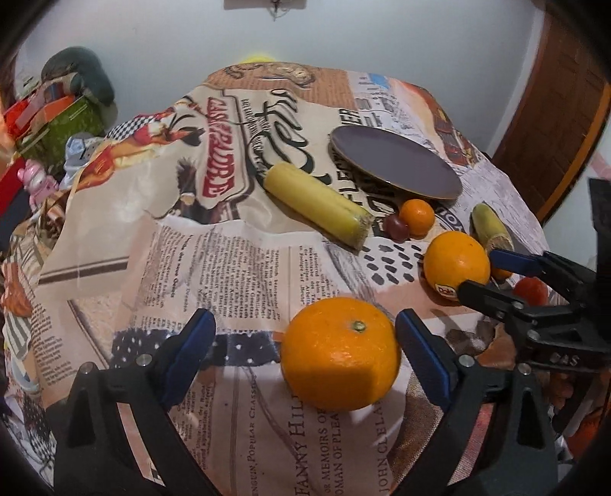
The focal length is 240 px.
Input: What depth does the camera see pixel [156, 200] at? I need it in centimetres. Answer in JSON.
Output: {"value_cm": 19.8}
Input: Who's closer to the camera, pixel [195, 88] or pixel [265, 282]? Answer in JSON.
Output: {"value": "pixel [265, 282]"}
Input: What distance is pixel [114, 182] from the camera at? I need it in centimetres. Answer in JSON.
Output: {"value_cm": 18.0}
Input: Which is further into the scene, pixel [266, 219] or pixel [353, 303]? Answer in JSON.
Output: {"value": "pixel [266, 219]"}
Input: How far is pixel [453, 296] from me, looking through this camera? I need it in centimetres. Answer in JSON.
Output: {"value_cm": 15.5}
